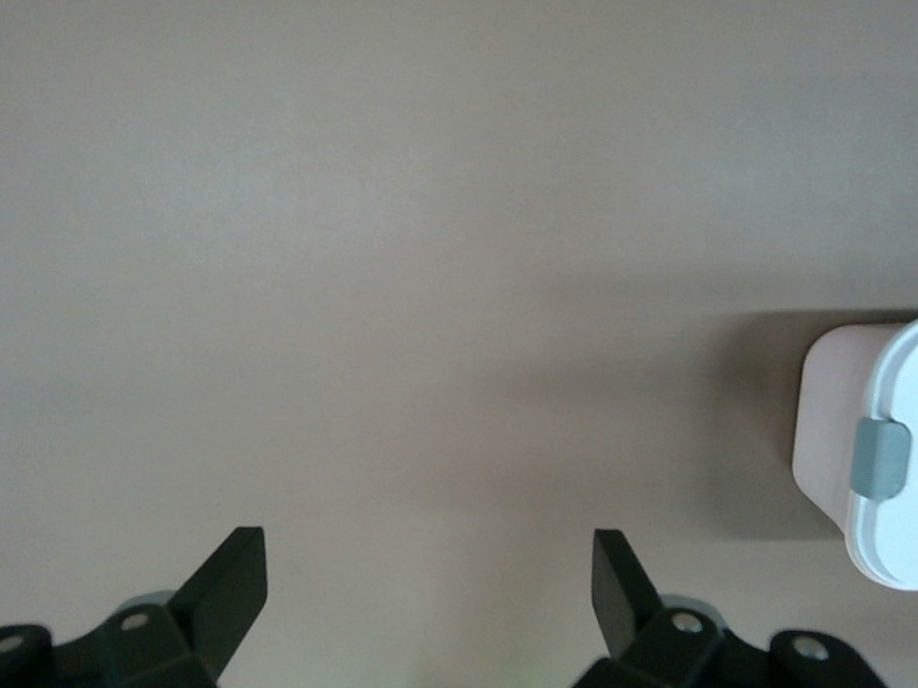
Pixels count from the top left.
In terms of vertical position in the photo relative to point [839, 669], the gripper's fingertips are further up.
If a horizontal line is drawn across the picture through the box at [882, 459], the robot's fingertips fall below it.
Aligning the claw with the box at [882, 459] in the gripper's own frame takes 0.34 m to the right and 0.05 m down.
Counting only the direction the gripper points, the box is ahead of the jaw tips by 0.27 m.
